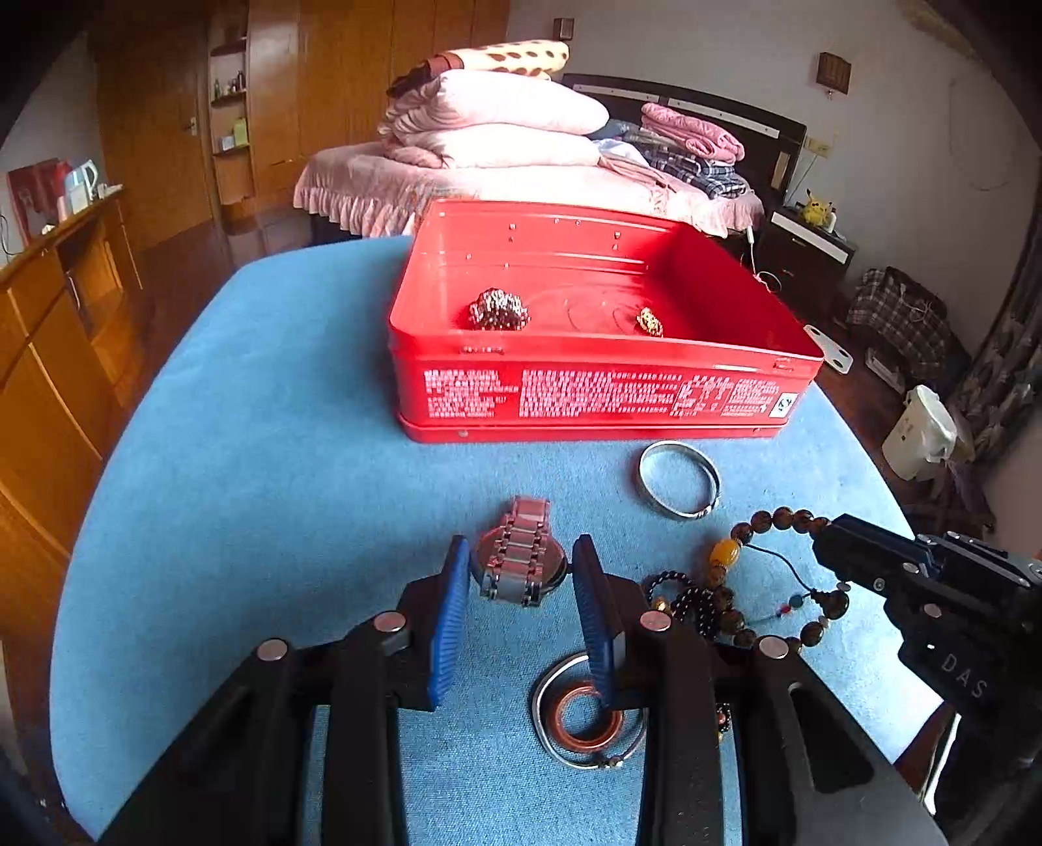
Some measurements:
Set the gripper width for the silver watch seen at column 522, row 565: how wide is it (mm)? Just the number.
27
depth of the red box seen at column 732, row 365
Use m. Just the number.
0.183
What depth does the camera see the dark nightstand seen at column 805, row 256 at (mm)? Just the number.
1491
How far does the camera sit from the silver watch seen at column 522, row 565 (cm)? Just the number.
11.6
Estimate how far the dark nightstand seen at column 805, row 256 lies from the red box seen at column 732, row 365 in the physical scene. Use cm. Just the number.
207.9
